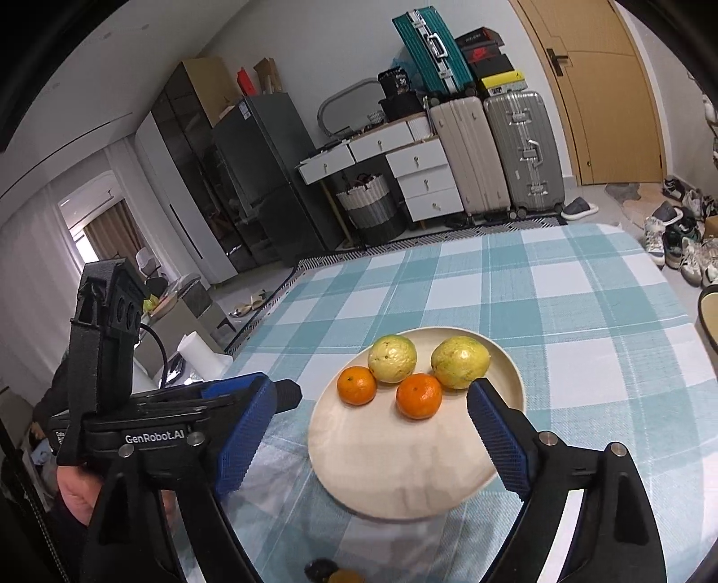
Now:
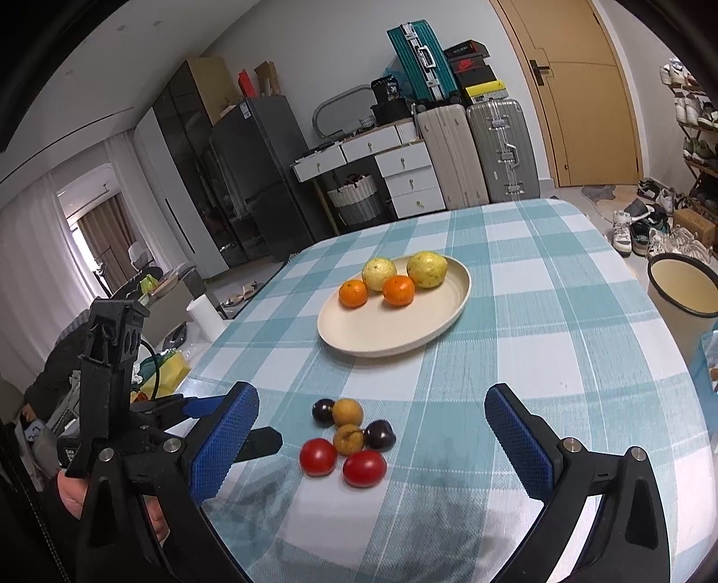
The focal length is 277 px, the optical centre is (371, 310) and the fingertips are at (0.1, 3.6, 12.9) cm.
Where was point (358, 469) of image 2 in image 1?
out of view
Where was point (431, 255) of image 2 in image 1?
[468, 348]
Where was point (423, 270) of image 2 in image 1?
[456, 374]
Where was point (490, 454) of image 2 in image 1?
out of view
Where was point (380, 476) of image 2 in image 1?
out of view
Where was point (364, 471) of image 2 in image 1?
out of view
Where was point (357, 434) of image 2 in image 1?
out of view
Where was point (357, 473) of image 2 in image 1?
out of view
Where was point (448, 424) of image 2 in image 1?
out of view
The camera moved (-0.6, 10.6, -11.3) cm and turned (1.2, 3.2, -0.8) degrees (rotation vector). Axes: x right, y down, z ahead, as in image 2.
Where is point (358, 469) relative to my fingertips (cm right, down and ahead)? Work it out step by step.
Same point in image 1: out of view, so can't triangulate
Depth ~ 16.8 cm
Right of the camera ~ -0.9 cm
Down from the camera ~ 11.0 cm
From the fingertips = (right, down, depth) - fingertips = (-0.9, 11.0, 16.8) - (0.1, 3.6, 12.9) = (-1.0, 7.4, 3.9) cm
Between the fingers? no
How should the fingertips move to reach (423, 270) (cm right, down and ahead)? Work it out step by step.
Same point in image 1: (456, 374)
Lens distortion: small
With the camera's turn undone = (456, 374) rotated by (-1.2, -3.2, 0.8) degrees = (439, 380)
Disparity in y = 380 - 270 = 110 px
Pixels from centre = 380 - 310 = 70 px
Depth = (focal length * move down - pixels from centre * move ahead) / disparity = (277 * 10.6 - 70 * (-11.3)) / 110 = (2936.2 - (-791)) / 110 = 3727.2 / 110 = 33.9 cm
Right of the camera = (x - centre x) * depth / focal length = (423 - 371) * 33.9 / 277 = 6.4 cm
Down from the camera = (y - centre y) * depth / focal length = (270 - 310) * 33.9 / 277 = -4.9 cm
From the fingertips = (right, down, depth) - fingertips = (6.4, -4.9, 33.9) - (0.1, 3.6, 12.9) = (6.3, -8.5, 21.0) cm
Between the fingers? no
